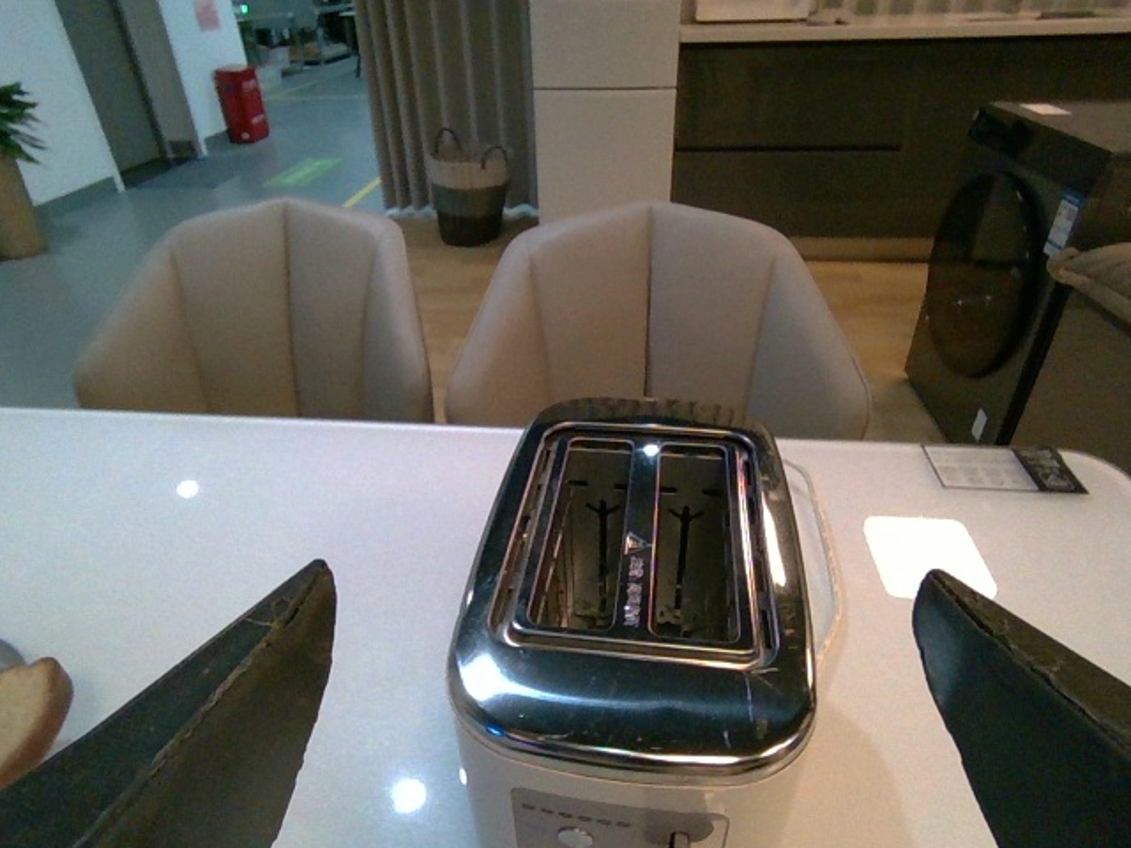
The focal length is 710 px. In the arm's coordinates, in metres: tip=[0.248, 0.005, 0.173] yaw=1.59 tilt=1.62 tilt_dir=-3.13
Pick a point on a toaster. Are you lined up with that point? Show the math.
Toaster: pixel (637, 601)
Spot straight below the gripper: below the image
Error right in the image ≈ 0.020 m
Error up in the image ≈ 0.164 m
Image right, in the arm's axes = (cos(yaw), sin(yaw)) = (cos(1.59), sin(1.59)) = (-0.019, 1.000)
Image up, in the arm's axes = (-sin(yaw), cos(yaw)) = (-1.000, -0.019)
Move = error right × image right + error up × image up = 0.020 × (-0.019, 1.000) + 0.164 × (-1.000, -0.019) = (-0.164, 0.017) m
New position = tip + move = (0.248, 0.005) + (-0.164, 0.017) = (0.084, 0.022) m
Distance to move = √((-0.164)² + 0.017²) = 0.165 m
Lined up (within 0.02 m)? 0.165 ≥ 0.02, so no
